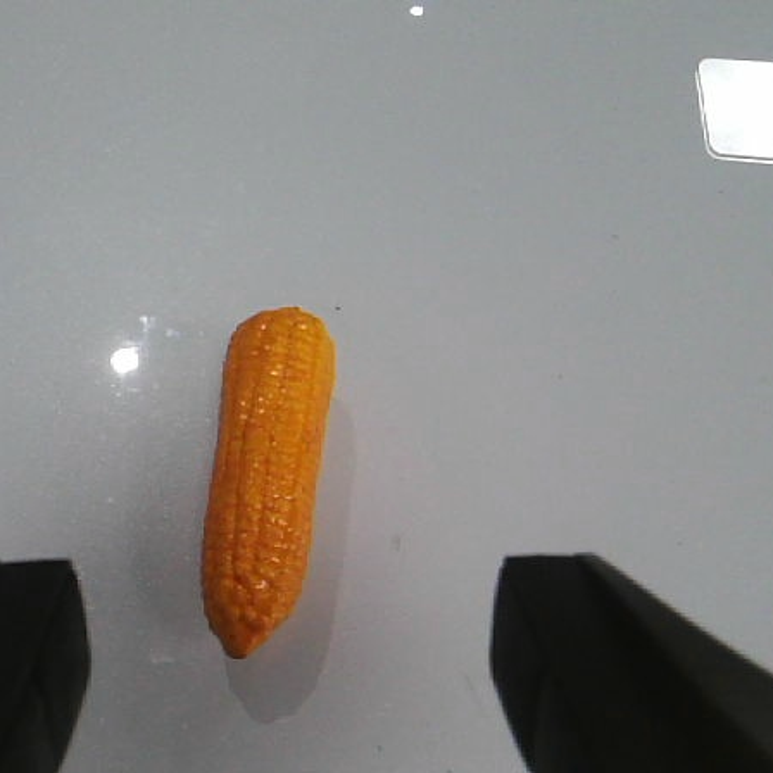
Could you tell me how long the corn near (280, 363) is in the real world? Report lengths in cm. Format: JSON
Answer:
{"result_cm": 13}
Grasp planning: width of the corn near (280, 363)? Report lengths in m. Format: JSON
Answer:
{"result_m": 0.04}
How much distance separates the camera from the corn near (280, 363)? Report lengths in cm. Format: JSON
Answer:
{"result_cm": 32}
